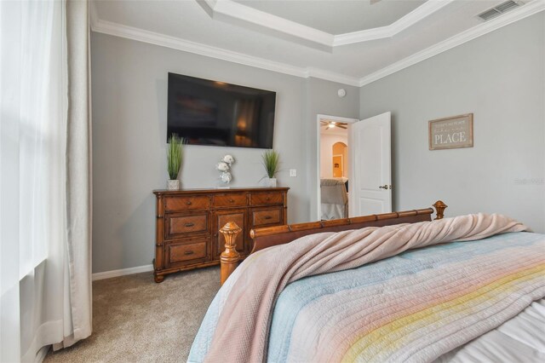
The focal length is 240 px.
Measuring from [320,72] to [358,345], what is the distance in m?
3.81

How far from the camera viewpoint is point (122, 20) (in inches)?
103

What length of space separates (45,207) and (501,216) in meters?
3.01

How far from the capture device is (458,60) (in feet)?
9.52

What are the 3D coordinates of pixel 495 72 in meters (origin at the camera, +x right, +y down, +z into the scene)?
(2.38, -1.16, 2.61)

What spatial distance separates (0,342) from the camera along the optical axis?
88cm

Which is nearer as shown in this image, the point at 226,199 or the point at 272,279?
the point at 272,279

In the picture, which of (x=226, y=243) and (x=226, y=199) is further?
(x=226, y=199)

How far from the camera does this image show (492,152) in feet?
8.62

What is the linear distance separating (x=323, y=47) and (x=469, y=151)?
217cm

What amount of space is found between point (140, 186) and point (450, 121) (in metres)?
3.78

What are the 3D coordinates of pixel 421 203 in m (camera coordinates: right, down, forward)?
(2.02, 0.29, 3.29)

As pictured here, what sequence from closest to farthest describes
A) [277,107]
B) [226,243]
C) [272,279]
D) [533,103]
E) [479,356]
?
1. [479,356]
2. [272,279]
3. [226,243]
4. [533,103]
5. [277,107]

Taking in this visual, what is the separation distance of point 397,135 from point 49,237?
3.99m

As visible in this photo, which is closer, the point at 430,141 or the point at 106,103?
the point at 106,103

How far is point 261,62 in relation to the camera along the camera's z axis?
3438mm

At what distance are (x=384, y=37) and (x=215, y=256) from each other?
3325mm

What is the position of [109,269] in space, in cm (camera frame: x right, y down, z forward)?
(-178, 96, 266)

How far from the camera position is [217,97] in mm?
3123

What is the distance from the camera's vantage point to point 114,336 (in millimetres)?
1678

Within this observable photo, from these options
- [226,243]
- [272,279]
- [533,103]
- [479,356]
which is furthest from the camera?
[533,103]

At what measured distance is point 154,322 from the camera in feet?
6.01

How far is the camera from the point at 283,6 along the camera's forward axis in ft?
8.50
